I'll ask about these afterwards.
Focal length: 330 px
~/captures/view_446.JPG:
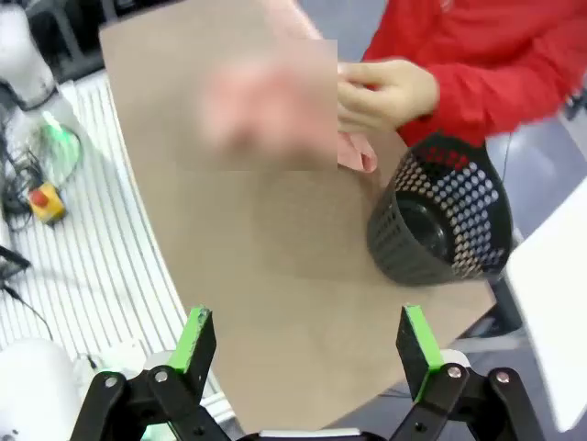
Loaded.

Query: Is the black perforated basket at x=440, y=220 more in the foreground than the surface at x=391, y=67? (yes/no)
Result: no
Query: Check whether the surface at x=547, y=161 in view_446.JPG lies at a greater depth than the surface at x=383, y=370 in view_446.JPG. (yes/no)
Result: yes
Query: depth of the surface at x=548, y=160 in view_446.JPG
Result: approximately 2.211 meters
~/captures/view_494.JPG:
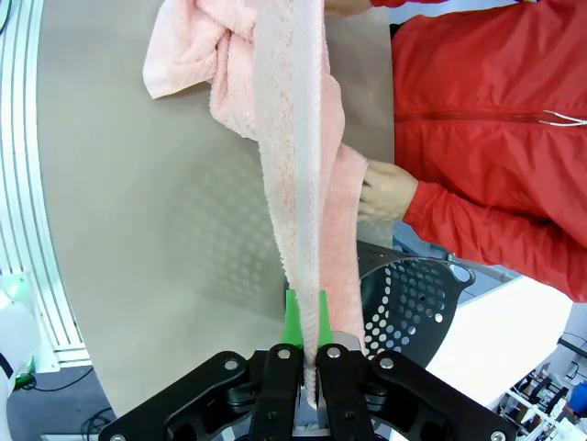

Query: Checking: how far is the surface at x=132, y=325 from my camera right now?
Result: approximately 0.487 meters
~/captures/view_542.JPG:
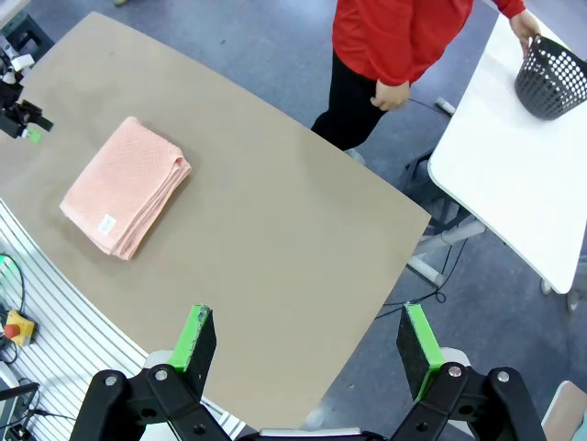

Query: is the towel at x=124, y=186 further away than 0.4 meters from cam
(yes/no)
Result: yes
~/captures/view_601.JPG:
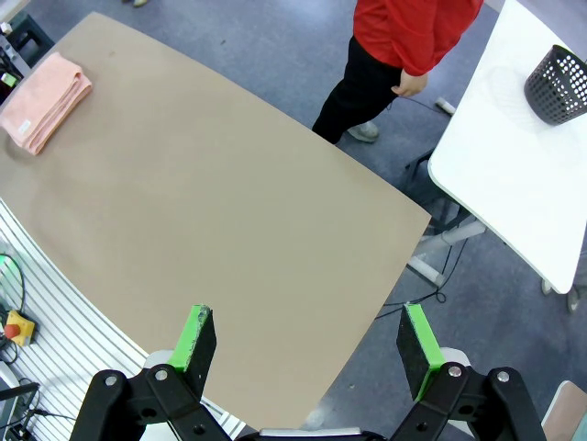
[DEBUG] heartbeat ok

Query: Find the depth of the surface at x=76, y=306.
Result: approximately 0.728 meters
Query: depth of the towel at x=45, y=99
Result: approximately 0.635 meters
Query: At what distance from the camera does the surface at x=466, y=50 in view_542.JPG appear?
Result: approximately 2.124 meters
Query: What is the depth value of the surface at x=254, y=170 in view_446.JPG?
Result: approximately 0.667 meters
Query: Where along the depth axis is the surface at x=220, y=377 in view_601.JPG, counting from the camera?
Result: approximately 0.602 meters
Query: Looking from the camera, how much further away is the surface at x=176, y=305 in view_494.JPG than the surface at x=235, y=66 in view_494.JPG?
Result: approximately 0.103 meters
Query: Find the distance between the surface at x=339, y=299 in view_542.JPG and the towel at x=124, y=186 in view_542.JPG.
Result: approximately 0.498 meters
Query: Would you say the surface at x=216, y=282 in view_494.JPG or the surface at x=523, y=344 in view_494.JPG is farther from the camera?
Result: the surface at x=523, y=344 in view_494.JPG
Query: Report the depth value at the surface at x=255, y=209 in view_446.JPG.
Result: approximately 0.640 meters
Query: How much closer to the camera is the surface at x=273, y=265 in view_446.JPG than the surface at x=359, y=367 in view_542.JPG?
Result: 0.935 meters
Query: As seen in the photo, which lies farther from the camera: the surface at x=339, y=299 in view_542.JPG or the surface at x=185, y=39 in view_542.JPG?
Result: the surface at x=185, y=39 in view_542.JPG
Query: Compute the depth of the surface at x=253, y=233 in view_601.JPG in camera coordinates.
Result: approximately 0.673 meters
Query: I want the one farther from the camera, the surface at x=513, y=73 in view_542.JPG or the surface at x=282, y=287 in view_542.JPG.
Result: the surface at x=513, y=73 in view_542.JPG
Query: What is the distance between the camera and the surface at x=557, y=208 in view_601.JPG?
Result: approximately 0.787 meters
